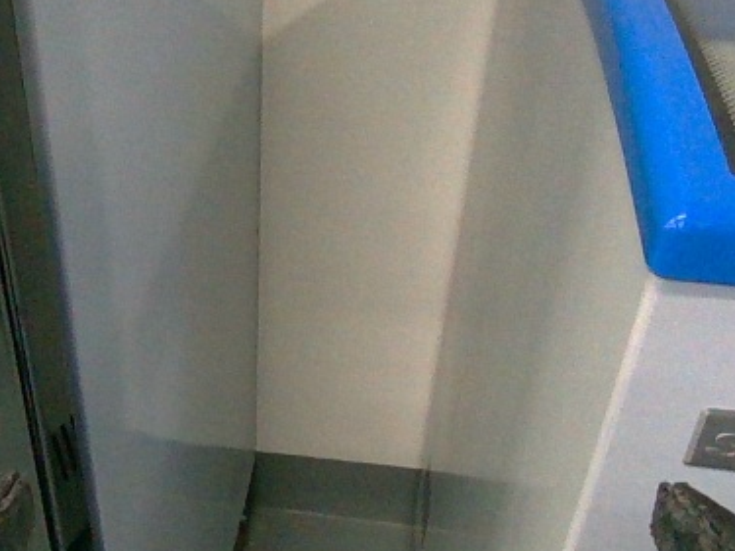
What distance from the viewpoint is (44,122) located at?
0.959ft

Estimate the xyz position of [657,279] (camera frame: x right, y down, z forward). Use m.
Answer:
(0.087, 0.002, 0.251)

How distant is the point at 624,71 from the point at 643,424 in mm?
133

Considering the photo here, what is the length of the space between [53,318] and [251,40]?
45.7 centimetres

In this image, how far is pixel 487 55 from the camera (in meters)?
0.775

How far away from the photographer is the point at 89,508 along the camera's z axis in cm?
38.5

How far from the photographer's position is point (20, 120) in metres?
0.278

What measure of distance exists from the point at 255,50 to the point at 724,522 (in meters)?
0.701

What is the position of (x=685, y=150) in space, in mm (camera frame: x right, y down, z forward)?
(99, -39, 264)

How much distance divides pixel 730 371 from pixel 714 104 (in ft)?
0.380

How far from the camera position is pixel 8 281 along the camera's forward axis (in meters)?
0.289

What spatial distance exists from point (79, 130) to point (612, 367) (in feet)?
0.764

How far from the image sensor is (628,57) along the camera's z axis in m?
0.316

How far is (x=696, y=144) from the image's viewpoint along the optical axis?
0.267 m

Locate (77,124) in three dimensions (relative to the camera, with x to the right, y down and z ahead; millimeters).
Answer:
(-123, -64, 326)

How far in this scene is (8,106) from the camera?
0.270m

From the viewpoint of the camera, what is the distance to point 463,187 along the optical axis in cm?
84.6
